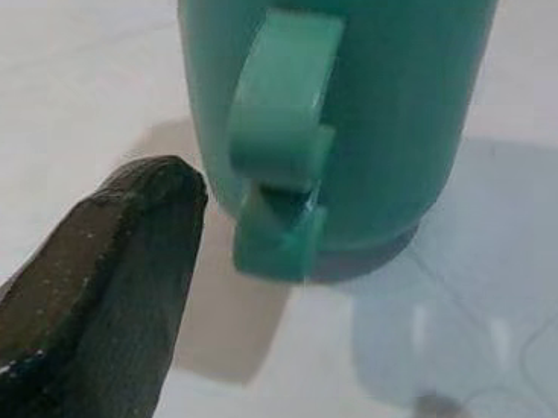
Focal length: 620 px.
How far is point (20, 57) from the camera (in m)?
0.27
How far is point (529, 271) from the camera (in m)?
0.19
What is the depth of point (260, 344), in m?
0.16
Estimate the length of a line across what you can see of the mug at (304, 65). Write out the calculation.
Actual size ≈ 7.0 cm
Endpoints: (184, 55), (473, 81)
Size in the image = √((473 − 184)² + (81 − 55)²) = 290 px
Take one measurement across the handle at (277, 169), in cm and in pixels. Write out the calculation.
Actual size ≈ 5.3 cm
Endpoints: (267, 275), (292, 13)
Size in the image = √((292 − 267)² + (275 − 13)²) = 263 px
